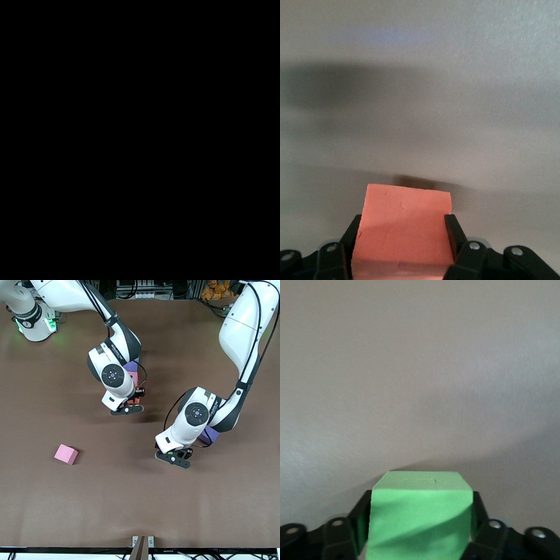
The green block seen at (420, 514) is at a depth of 5.2 inches.
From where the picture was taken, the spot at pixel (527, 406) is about 7.6 inches away.
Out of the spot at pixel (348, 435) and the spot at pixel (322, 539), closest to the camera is the spot at pixel (322, 539).
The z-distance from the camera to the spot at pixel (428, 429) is 7.5 inches.
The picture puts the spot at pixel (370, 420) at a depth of 7.5 inches.
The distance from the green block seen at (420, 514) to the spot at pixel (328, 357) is 5.6 inches.
